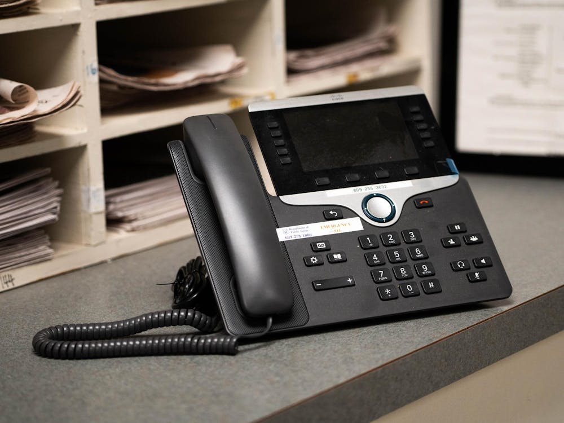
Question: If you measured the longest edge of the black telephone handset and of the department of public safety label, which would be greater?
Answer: The black telephone handset is the bigger object.

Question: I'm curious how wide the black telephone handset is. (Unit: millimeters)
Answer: 43 mm wide.

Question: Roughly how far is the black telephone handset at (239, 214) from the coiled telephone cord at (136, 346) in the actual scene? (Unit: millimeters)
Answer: Somewhere around 142 mm.

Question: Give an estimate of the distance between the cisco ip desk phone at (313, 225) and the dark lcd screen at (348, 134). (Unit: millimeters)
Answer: They're about 110 mm apart.

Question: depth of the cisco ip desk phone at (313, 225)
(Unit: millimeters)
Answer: 1094 mm.

